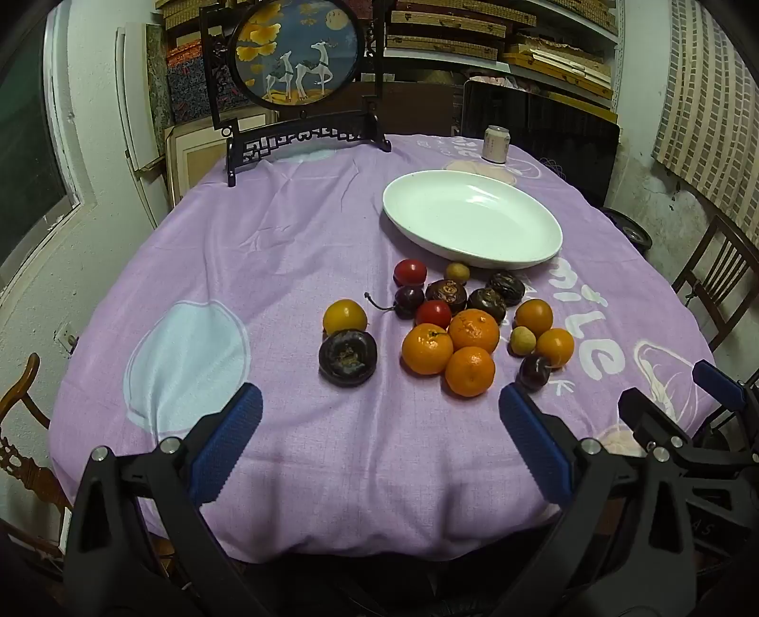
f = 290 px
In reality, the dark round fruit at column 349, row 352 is 44 millimetres wide.
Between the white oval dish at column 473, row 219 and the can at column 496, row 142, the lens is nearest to the white oval dish.
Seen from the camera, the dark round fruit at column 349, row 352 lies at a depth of 215 millimetres.
